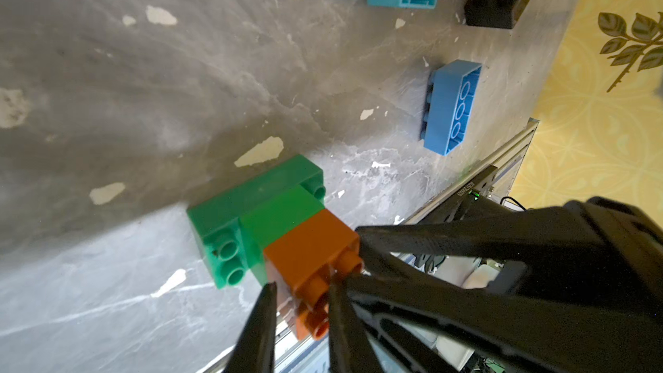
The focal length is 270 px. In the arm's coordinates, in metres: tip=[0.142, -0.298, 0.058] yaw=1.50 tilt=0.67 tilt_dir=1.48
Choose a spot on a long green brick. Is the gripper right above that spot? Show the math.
Long green brick: pixel (226, 213)
Spot straight below the gripper: (297, 299)
Error right in the picture ≈ -0.007 m
Error up in the picture ≈ 0.013 m
Picture right, in the arm's axes = (cos(yaw), sin(yaw)) = (cos(1.50), sin(1.50)) = (0.071, 0.997)
Picture up, in the arm's axes = (-sin(yaw), cos(yaw)) = (-0.997, 0.071)
Move = error right × picture right + error up × picture up = -0.007 × (0.071, 0.997) + 0.013 × (-0.997, 0.071) = (-0.013, -0.006) m
Target = tip + move = (0.142, -0.298) + (-0.013, -0.006) = (0.129, -0.304) m
Distance to move = √((-0.013)² + (-0.006)²) = 0.014 m
Lined up (within 0.02 m)? 0.014 < 0.02, so yes
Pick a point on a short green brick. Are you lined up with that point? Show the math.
Short green brick: pixel (277, 222)
Spot straight below the gripper: (297, 299)
Error right in the picture ≈ 0.006 m (measured in the arm's xy plane; from this camera angle, the point appears left of the landing spot)
Error up in the picture ≈ 0.014 m
Picture right, in the arm's axes = (cos(yaw), sin(yaw)) = (cos(1.50), sin(1.50)) = (0.071, 0.997)
Picture up, in the arm's axes = (-sin(yaw), cos(yaw)) = (-0.997, 0.071)
Move = error right × picture right + error up × picture up = 0.006 × (0.071, 0.997) + 0.014 × (-0.997, 0.071) = (-0.014, 0.007) m
Target = tip + move = (0.142, -0.298) + (-0.014, 0.007) = (0.128, -0.291) m
Distance to move = √((-0.014)² + 0.007²) = 0.016 m
Lined up (within 0.02 m)? 0.016 < 0.02, so yes
